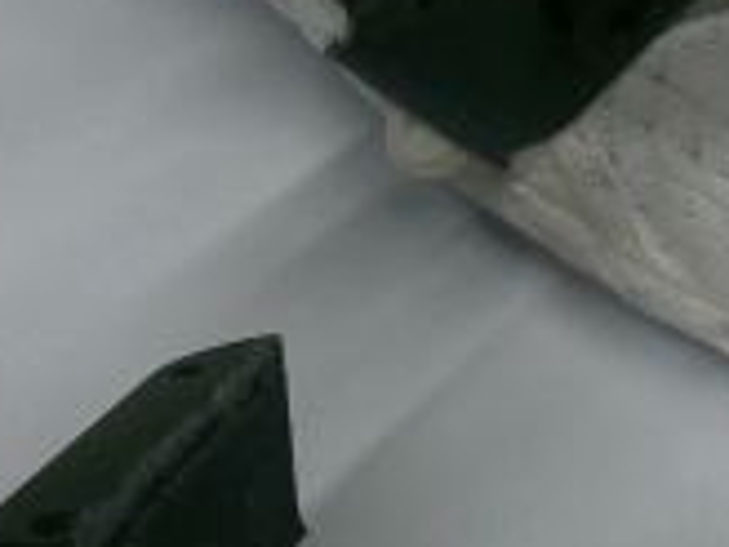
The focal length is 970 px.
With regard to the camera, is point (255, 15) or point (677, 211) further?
point (255, 15)

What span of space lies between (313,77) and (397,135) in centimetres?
2.3

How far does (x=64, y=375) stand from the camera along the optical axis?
0.418 feet

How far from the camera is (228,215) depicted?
141mm

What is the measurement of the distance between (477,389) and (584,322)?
0.018m

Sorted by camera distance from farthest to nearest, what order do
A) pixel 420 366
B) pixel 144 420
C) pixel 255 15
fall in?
pixel 255 15
pixel 420 366
pixel 144 420

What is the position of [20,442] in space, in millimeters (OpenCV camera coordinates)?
(-39, 20, 122)

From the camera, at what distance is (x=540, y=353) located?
0.126 m

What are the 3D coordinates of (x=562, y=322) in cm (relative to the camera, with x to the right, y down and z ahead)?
(2.7, 0.7, 12.9)

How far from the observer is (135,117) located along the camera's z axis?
0.151m

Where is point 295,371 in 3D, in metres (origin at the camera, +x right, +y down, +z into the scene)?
(-0.008, 0.012, 0.126)

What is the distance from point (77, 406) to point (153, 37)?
0.063 metres

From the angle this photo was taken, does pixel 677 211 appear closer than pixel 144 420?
No

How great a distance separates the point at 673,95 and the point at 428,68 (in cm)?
5.6

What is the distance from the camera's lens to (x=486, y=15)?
0.089 meters

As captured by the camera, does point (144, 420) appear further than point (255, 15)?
No

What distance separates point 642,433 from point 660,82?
50 mm

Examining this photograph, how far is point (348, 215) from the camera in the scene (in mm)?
140

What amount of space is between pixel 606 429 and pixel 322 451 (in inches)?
1.39

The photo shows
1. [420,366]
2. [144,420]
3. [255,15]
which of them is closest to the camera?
[144,420]

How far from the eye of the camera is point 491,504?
0.115 metres

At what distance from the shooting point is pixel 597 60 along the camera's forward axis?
0.302 feet

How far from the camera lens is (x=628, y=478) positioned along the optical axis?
0.116 m
